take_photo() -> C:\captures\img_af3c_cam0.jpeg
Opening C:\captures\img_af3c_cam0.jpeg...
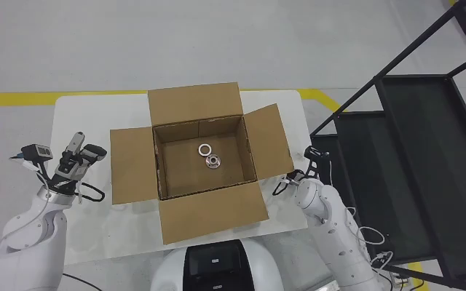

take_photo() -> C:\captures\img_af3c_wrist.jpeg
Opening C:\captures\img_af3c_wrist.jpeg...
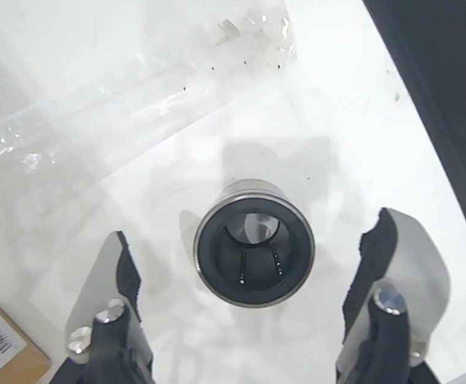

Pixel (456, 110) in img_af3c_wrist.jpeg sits six hundred eighty-one millimetres from the camera.
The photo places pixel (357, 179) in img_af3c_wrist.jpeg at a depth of one hundred seventy-nine millimetres.
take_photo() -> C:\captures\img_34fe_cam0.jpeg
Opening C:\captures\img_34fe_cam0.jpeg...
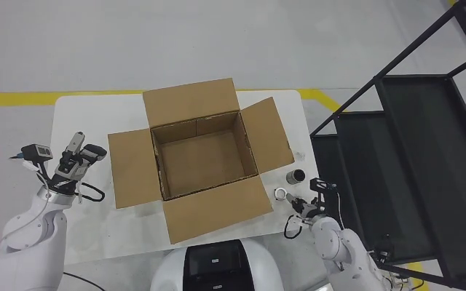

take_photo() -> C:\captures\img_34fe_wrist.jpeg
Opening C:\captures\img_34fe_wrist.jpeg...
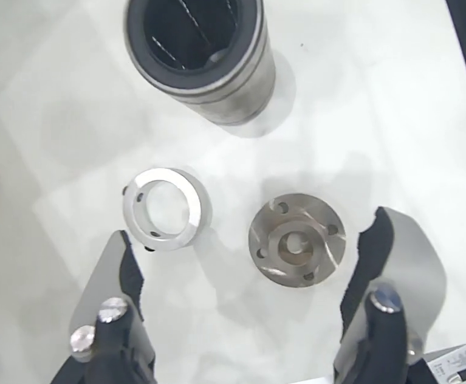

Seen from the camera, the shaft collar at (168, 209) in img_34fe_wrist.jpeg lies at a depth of one hundred eighty-nine millimetres.
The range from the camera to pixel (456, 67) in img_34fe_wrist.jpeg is one hundred forty-six millimetres.
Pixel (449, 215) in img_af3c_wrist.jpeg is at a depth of one hundred seventy-seven millimetres.
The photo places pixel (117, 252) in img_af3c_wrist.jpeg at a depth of one hundred seven millimetres.
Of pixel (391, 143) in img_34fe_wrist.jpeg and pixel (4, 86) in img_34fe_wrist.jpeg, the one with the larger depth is pixel (4, 86) in img_34fe_wrist.jpeg.
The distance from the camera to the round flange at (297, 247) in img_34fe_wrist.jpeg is one hundred seventy-one millimetres.
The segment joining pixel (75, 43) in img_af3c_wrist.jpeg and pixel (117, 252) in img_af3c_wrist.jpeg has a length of one hundred forty-one millimetres.
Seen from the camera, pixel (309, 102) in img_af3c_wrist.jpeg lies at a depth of one hundred seventy-five millimetres.
